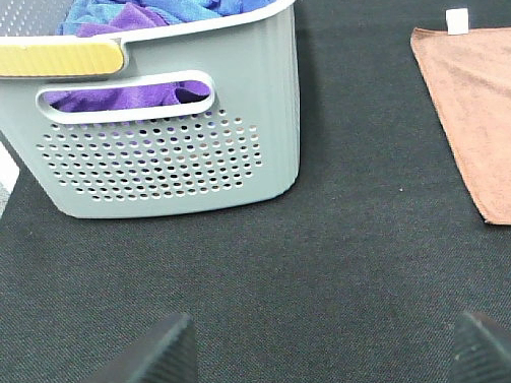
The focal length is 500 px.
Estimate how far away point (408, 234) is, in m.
0.449
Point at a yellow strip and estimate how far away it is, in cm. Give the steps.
Position in the image: (60, 58)
Opposite edges: (62, 37), (62, 76)
Apparent size = 76 - 37 = 39 px
Actual size ~ 2.5 cm
Distance = focal length * actual size / apparent size = 500 * 2.5 / 39 = 32.1 cm
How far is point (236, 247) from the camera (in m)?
0.443
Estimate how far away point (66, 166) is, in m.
0.408
